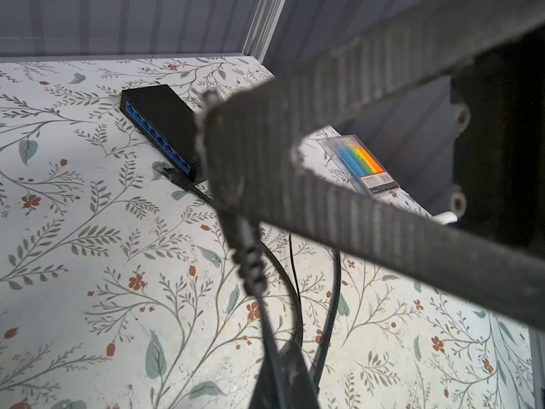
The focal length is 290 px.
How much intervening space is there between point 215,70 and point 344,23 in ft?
0.89

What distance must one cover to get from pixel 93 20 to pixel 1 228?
0.32 meters

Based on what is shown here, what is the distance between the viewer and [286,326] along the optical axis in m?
0.28

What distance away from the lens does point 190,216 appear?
317 mm

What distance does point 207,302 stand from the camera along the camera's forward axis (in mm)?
267

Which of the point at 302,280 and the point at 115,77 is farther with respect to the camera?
the point at 115,77

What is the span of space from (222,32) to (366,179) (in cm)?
41.7

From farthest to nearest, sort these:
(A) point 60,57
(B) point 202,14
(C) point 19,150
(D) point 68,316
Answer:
(B) point 202,14 > (A) point 60,57 > (C) point 19,150 > (D) point 68,316

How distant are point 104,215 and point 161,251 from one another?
0.202ft

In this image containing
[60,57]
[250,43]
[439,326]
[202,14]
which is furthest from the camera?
[250,43]

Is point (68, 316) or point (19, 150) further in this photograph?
point (19, 150)

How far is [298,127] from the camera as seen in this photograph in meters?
0.04

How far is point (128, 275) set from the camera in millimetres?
254

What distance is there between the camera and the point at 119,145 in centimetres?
33.6

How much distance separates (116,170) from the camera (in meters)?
0.31

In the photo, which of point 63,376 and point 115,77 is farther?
point 115,77

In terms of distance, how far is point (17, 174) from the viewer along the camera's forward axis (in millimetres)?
267

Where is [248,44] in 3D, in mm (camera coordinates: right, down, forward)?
(-56, -358, 681)

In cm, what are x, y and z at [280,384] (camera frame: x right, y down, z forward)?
(0.2, 4.3, 7.6)

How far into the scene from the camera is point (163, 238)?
288mm

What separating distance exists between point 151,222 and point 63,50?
0.31 metres

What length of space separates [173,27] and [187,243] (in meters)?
0.41

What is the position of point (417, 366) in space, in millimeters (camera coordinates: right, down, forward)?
(159, 165, 318)
